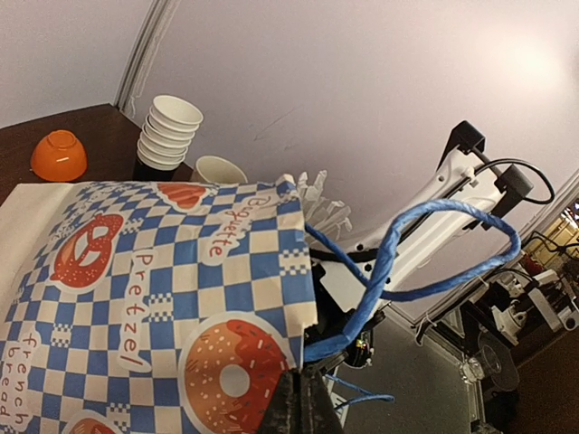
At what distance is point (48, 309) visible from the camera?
11.8cm

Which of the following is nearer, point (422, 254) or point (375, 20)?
point (422, 254)

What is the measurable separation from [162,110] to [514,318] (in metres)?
1.345

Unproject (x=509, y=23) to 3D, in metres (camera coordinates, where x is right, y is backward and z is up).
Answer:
(0.408, -0.398, 0.389)

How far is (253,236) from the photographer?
0.139m

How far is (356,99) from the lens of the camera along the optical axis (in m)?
0.572

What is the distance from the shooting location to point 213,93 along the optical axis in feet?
2.153

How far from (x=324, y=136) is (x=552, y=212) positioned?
0.534 meters

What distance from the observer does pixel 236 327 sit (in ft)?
0.376

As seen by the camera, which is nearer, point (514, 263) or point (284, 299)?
point (284, 299)

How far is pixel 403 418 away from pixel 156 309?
54.3cm

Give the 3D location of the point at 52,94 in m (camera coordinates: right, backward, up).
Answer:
(-0.550, -0.485, 0.295)

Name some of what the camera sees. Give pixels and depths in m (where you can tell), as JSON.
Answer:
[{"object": "blue rope handle", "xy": [434, 227]}, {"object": "blue-and-white checkered paper bag", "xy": [136, 272], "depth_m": 0.136}, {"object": "orange bowl", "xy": [58, 156], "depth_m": 0.407}, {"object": "single open white cup", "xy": [219, 171], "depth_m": 0.507}]

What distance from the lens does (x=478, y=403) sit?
0.608 meters

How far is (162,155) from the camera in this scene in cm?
44.5

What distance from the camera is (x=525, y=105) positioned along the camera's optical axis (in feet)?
1.490

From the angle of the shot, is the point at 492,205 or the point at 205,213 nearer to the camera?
the point at 205,213

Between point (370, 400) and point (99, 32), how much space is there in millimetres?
944
